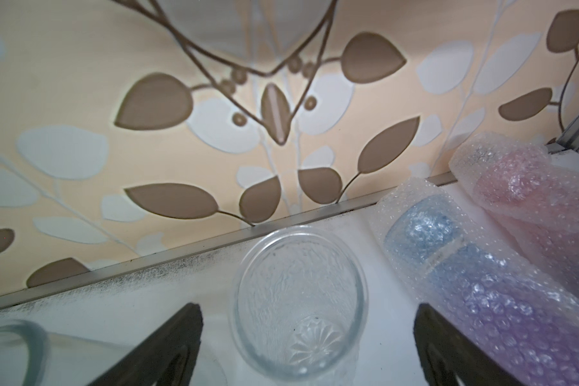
- How far forward of the tool tip is the pink vase at [535, 187], along the tool axis?
A) 0.063 m
B) 0.106 m
C) 0.179 m
D) 0.303 m
- C
- gripper pushed 0.17 m where it points... still short of the purple vase at [484, 284]?
A) No
B) Yes
- A
- distance left right from fingers to the purple vase at [484, 284]?
A) right: 0.159 m
B) left: 0.159 m
- A
- Please report the left/right offset of the pink vase at [535, 187] from the gripper.
A) left: 0.284 m
B) right: 0.284 m
- B
